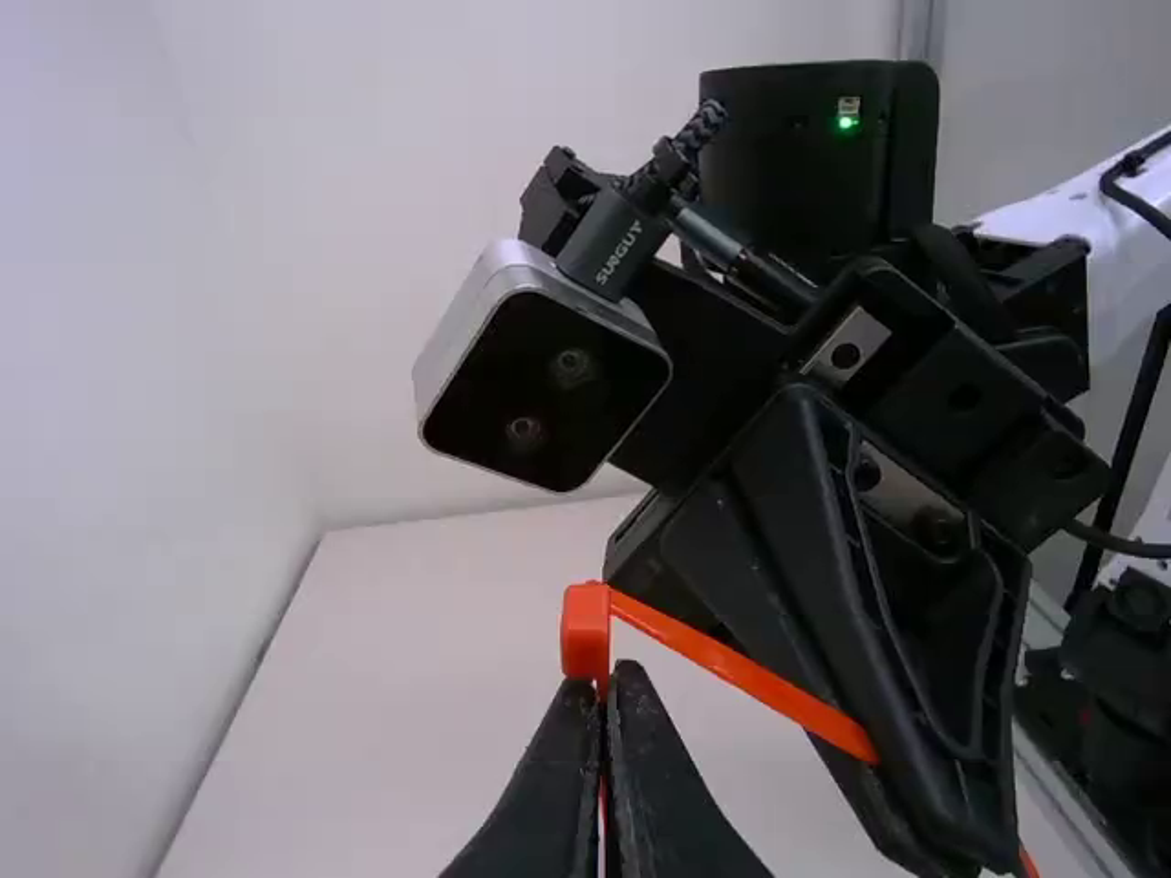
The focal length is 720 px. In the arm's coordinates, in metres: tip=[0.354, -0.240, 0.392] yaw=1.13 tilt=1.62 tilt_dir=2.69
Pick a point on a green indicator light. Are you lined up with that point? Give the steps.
Green indicator light: pixel (844, 123)
Spot straight below the gripper: (605, 705)
Gap right in the picture ≈ 0.078 m
Gap up in the picture ≈ 0.149 m
Picture right, in the arm's axes = (cos(yaw), sin(yaw)) = (cos(1.13), sin(1.13)) = (0.427, 0.904)
Picture up, in the arm's axes = (-sin(yaw), cos(yaw)) = (-0.904, 0.427)
Move = gap right × picture right + gap up × picture up = 0.078 × (0.427, 0.904) + 0.149 × (-0.904, 0.427) = (-0.101, 0.134) m
Target = tip + move = (0.354, -0.240) + (-0.101, 0.134) = (0.253, -0.106) m
Length of the move = √((-0.101)² + 0.134²) = 0.168 m
Lined up (within 0.02 m)? 0.168 ≥ 0.02, so no
